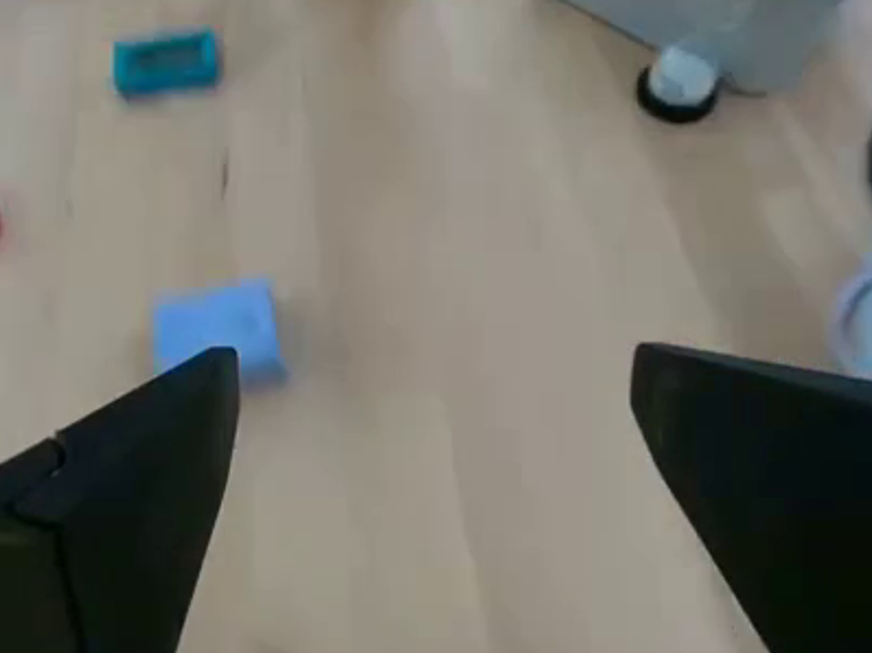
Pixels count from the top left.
(1) How far to the left or right of where the gripper is pointing is the pale-blue block, in inches? Format: JSON Count right as positive.
Solution: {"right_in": -3.3}
(2) Work out how far the pale-blue block is from the camera's viewpoint. Measure in inches. Format: JSON
Solution: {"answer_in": 13.1}
